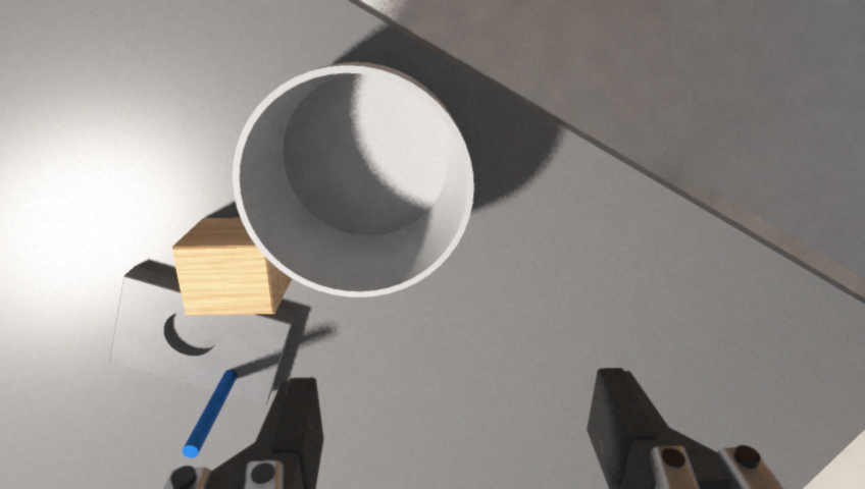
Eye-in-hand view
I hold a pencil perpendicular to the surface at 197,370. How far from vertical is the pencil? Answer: 0°
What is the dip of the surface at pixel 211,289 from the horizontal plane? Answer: 0°
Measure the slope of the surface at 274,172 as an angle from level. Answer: 80°
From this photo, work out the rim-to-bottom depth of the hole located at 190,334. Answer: 5 mm
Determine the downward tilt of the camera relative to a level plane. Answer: 68°
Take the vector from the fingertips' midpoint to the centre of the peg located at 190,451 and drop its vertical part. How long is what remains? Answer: 129 mm
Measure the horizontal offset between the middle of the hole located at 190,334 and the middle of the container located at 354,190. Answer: 121 mm
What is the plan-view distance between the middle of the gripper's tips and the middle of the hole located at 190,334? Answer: 131 mm
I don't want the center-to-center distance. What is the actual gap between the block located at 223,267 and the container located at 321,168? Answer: 5 mm
